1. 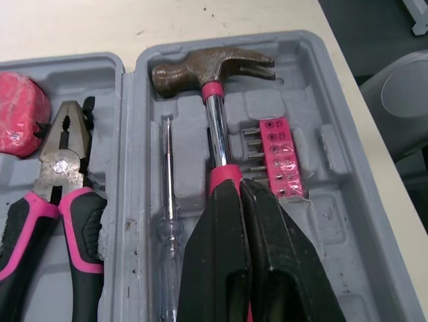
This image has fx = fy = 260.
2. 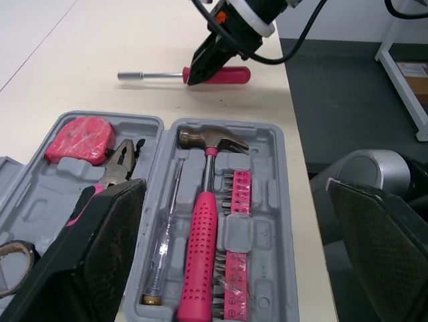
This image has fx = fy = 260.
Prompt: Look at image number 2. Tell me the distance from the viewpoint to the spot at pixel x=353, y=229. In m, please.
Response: 0.084

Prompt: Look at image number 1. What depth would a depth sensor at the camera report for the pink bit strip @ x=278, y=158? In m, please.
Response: 0.138

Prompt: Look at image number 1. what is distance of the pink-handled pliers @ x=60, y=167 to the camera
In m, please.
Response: 0.140

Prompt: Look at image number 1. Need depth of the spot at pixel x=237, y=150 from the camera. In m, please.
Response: 0.148

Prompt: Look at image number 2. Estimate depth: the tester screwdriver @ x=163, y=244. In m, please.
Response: 0.211

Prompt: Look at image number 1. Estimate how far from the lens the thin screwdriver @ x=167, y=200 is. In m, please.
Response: 0.135

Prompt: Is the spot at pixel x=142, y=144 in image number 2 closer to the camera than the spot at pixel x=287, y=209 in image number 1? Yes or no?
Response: No.

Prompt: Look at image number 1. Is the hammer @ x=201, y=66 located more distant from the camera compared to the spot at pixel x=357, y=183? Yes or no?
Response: Yes.

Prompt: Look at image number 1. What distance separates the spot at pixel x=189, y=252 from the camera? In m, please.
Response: 0.063

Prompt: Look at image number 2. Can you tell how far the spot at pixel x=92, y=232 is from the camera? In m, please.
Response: 0.061

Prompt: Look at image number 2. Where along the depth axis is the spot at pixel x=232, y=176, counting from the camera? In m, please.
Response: 0.248

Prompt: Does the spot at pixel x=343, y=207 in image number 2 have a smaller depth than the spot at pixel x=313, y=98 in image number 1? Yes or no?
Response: Yes.

